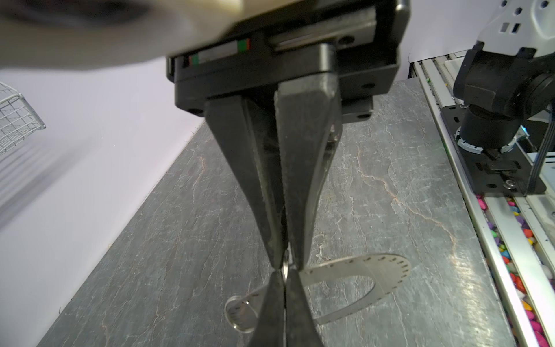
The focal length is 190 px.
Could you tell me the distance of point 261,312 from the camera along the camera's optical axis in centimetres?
6.8

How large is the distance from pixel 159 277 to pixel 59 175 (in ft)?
1.057

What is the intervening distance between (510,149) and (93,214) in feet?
2.737

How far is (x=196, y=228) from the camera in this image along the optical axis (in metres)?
0.417

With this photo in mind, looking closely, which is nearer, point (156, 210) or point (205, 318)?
point (205, 318)

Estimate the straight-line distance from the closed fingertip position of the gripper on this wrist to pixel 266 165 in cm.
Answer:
5.4

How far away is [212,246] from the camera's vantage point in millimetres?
372

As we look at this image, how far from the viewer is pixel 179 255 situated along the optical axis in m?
0.385

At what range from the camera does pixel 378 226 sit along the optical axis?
294mm

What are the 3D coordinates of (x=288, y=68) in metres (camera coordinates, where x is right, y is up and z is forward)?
(0.003, 0.034, 0.070)

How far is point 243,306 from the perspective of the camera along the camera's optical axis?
11.4 cm

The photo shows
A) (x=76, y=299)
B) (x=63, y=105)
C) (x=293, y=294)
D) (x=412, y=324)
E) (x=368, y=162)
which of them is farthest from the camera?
(x=63, y=105)

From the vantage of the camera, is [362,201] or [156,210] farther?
[156,210]

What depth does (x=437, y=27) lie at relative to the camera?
0.485 m

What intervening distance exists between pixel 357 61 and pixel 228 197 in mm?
404

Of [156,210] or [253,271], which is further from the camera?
[156,210]

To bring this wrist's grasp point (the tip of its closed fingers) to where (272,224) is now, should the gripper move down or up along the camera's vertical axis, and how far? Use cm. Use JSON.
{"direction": "up", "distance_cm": 2.8}

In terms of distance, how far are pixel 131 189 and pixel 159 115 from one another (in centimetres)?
24.1

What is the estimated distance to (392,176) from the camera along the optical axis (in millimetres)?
338

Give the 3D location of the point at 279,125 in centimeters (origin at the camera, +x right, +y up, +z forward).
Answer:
(-0.1, 1.6, 7.4)

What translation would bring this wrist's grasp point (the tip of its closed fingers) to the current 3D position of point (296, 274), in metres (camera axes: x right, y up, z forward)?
(0.008, 0.008, -0.007)

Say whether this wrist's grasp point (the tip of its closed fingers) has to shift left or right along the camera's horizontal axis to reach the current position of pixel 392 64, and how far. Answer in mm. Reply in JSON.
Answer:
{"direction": "right", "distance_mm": 45}

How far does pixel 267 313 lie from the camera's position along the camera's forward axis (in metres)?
0.068

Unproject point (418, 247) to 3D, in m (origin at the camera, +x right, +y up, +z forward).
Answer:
(0.184, -0.095, 0.260)

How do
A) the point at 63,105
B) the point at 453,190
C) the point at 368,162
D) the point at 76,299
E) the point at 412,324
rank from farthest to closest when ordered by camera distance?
1. the point at 63,105
2. the point at 76,299
3. the point at 368,162
4. the point at 453,190
5. the point at 412,324

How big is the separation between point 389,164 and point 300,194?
0.337m

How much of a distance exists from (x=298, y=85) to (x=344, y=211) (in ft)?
0.959
